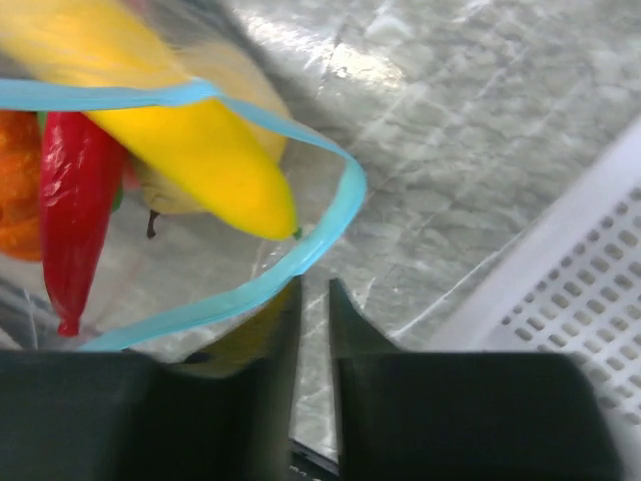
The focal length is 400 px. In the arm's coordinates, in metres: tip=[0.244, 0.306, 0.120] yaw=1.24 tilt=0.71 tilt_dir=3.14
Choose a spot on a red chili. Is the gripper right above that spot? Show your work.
Red chili: pixel (83, 159)
Going straight down, the gripper lands at: (366, 233)
Error right in the picture: about -0.087 m
Error up in the picture: about 0.047 m
Picture right, in the arm's axes = (cos(yaw), sin(yaw)) = (cos(1.24), sin(1.24)) = (0.325, 0.946)
Picture up, in the arm's axes = (-sin(yaw), cos(yaw)) = (-0.946, 0.325)
Move = error right * picture right + error up * picture up = -0.087 * (0.325, 0.946) + 0.047 * (-0.946, 0.325) = (-0.073, -0.067) m
Target = tip + move = (0.244, 0.306) + (-0.073, -0.067) = (0.171, 0.239) m
Distance to move = sqrt((-0.073)^2 + (-0.067)^2) = 0.099 m
Lined up (within 0.02 m)? 0.099 >= 0.02, so no
